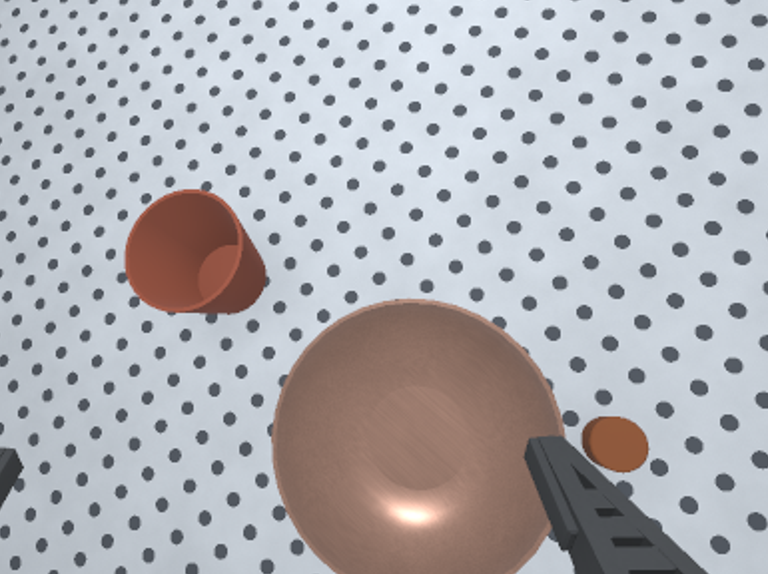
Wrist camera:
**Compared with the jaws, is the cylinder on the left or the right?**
Right.

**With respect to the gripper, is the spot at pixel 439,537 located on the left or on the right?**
Right.

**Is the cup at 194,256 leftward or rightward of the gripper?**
Left.

